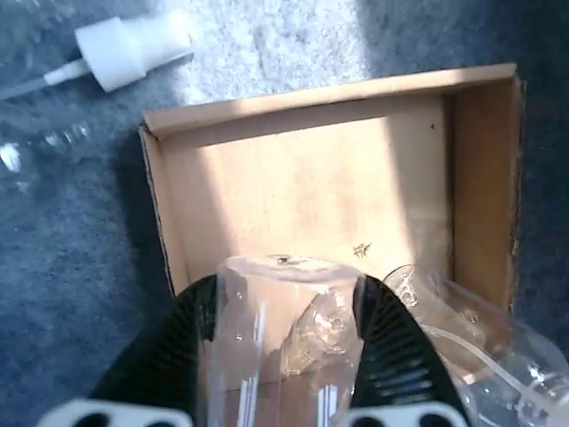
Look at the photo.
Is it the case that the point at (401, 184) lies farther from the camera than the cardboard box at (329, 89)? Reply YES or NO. YES
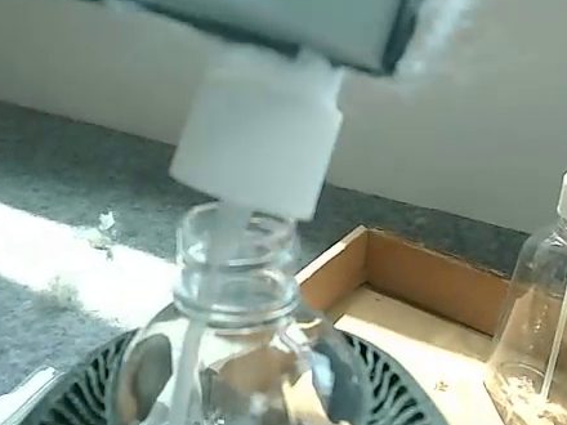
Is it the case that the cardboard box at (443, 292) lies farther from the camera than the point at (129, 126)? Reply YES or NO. NO
